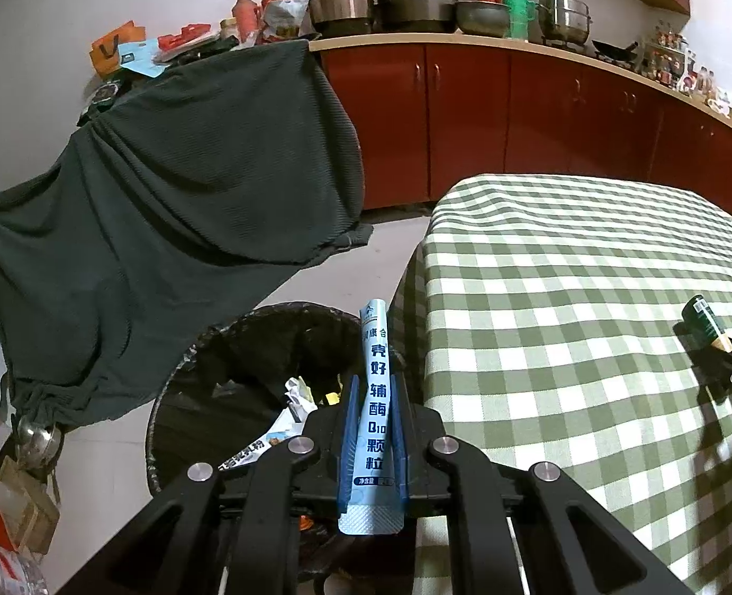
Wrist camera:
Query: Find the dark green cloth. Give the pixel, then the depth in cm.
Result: [163, 199], 101.7 centimetres
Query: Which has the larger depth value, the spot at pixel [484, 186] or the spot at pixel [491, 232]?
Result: spot at pixel [484, 186]
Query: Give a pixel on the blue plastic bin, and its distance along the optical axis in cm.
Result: not in this picture
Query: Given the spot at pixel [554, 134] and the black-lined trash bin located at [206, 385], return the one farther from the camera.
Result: spot at pixel [554, 134]
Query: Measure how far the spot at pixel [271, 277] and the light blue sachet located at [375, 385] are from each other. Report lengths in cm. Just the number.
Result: 112.8
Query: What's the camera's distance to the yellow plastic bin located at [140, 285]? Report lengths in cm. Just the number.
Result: yellow plastic bin not found
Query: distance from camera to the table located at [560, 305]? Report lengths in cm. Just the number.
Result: 18.1
